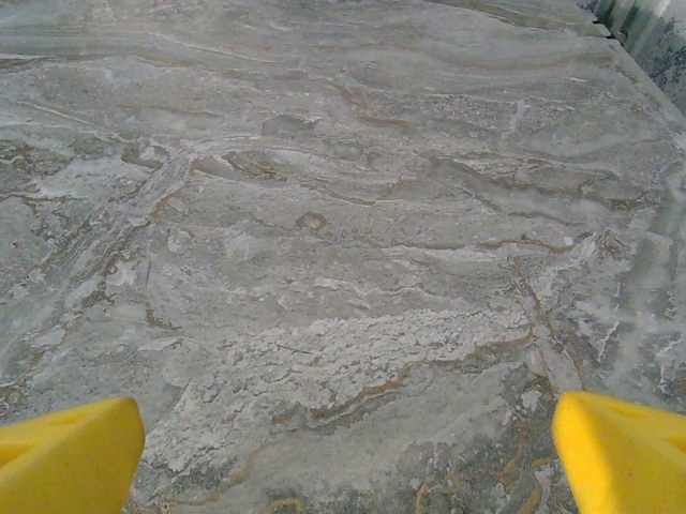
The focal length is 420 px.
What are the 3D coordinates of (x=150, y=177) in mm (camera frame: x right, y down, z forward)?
(-102, -42, 219)

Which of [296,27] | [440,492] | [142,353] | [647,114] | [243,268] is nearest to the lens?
[440,492]

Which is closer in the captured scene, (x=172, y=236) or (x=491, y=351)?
(x=491, y=351)

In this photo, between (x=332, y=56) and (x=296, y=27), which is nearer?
(x=332, y=56)

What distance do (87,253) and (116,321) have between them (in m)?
0.04

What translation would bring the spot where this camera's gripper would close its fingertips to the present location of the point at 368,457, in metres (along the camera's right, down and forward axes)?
(0.007, 0.032, 0.047)

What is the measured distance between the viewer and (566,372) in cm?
16.1

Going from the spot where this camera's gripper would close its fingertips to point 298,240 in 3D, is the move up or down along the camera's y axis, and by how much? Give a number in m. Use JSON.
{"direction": "up", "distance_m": 0.043}

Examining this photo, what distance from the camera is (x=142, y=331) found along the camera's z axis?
16.6 centimetres

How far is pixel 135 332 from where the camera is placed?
0.17 meters

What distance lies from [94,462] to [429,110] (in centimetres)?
24.8

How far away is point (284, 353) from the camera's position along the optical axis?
0.532ft

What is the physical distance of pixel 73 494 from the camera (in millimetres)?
72

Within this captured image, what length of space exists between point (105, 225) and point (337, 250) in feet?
0.37

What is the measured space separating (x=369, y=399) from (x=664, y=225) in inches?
6.96

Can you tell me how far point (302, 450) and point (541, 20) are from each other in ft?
1.24

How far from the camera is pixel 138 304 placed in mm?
173

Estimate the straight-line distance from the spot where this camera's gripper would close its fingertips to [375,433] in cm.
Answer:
5.9

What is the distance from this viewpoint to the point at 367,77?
0.28m

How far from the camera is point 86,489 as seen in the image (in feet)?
0.25

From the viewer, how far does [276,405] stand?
0.493ft

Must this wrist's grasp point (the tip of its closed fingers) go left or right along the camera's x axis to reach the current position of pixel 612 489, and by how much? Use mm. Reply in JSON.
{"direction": "right", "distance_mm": 48}

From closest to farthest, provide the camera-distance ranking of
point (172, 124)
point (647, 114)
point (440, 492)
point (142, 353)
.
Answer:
point (440, 492) < point (142, 353) < point (172, 124) < point (647, 114)

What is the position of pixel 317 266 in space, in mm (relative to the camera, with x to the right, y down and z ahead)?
(-12, 4, 188)

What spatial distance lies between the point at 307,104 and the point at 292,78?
0.03 m

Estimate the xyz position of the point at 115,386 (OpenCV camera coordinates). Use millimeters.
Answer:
(-84, 47, 152)

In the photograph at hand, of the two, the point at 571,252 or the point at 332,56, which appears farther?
the point at 332,56
